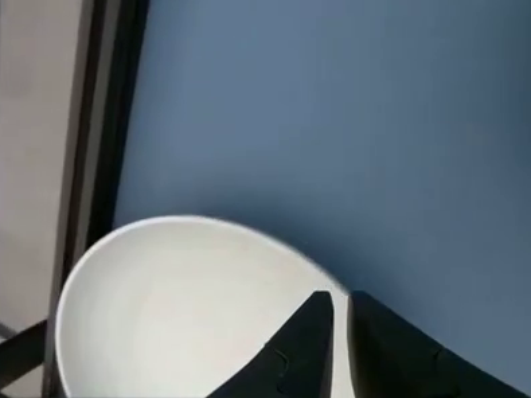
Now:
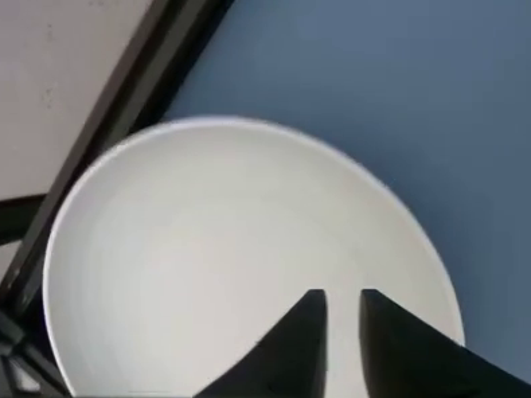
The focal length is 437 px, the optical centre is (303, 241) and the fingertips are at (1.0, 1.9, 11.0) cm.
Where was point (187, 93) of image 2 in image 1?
[122, 203]
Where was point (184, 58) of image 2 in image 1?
[108, 175]
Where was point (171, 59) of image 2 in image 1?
[95, 181]
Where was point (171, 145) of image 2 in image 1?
[134, 241]
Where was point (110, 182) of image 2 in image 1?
[94, 276]
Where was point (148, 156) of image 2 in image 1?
[119, 252]
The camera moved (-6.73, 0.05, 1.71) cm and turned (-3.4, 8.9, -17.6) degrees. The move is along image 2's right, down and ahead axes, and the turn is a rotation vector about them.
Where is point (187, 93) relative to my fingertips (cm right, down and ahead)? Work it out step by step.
In image 1: (122, 203)
Lens distortion: small
With the camera's turn undone = (122, 203) rotated by (3.4, -8.9, 17.6) degrees = (62, 104)
Shift in x = 62 − 187 = -125 px
Pixels from centre = 62 − 303 = -241 px
Depth = (focal length × move right − pixels from centre × move ahead) ÷ shift = (437 × (-6.73) − (-241) × 1.71) ÷ (-125) = (-2941.01 − (-412.11)) ÷ (-125) = -2528.9 ÷ (-125) = 20.2 cm
Right of the camera = (x − centre x) × depth ÷ focal length = (187 − 303) × 20.2 ÷ 437 = -5.4 cm
Down from the camera = (y − centre y) × depth ÷ focal length = (93 − 241) × 20.2 ÷ 437 = -6.8 cm
From the fingertips = (right, down, depth) − fingertips = (-5.4, -6.8, 20.2) − (1.0, 1.9, 11.0) = (-6.4, -8.7, 9.2) cm
Would closing now pinch that exact spot? no
